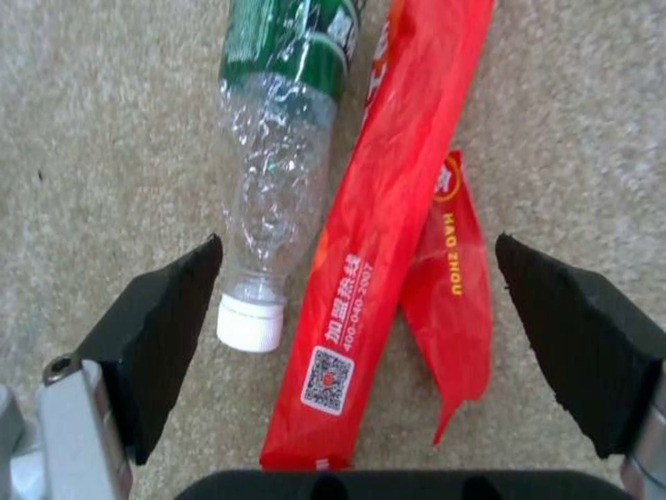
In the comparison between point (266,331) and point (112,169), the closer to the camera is point (266,331).
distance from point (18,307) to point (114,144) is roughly 0.11 metres
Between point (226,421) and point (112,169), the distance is 0.14 metres.
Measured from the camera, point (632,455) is 0.07 metres away.
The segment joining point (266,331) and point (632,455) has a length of 0.12 metres.
